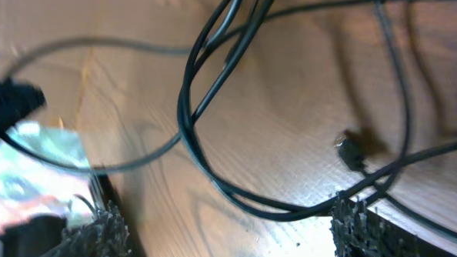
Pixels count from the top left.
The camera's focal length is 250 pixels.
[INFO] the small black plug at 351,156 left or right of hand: Right
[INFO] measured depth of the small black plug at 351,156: 0.169 metres
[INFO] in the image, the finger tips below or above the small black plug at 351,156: Below
